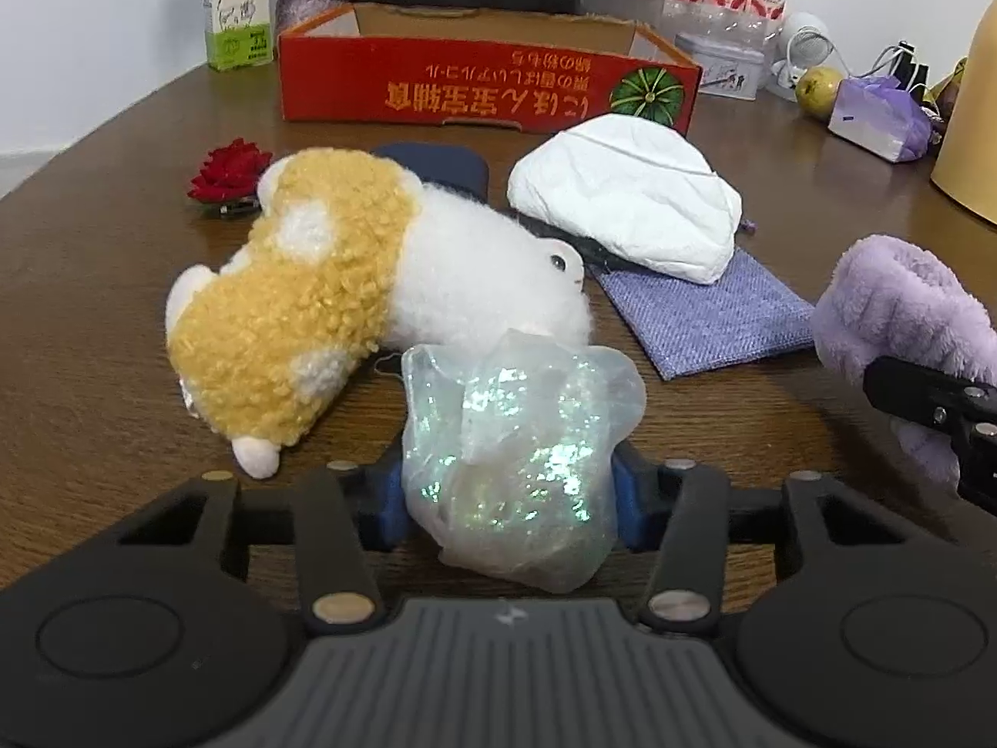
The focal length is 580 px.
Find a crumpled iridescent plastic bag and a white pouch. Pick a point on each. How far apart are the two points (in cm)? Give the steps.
Crumpled iridescent plastic bag: at (509, 441), depth ≈ 11.3 cm
White pouch: at (625, 202), depth ≈ 26.8 cm
Offset across the image ≈ 9.2 cm
Depth offset = 26.8 − 11.3 = 15.5 cm
Straight-line distance = √(offset across the image² + depth offset²) = √(9.2² + 15.5²) = 18.0 cm
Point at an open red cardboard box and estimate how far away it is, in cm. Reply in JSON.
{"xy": [486, 86], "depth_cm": 40.7}
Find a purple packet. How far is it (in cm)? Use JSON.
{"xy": [879, 125], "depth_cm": 52.8}
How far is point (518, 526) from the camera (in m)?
0.109
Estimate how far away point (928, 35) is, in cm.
69.5
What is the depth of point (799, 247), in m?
0.324
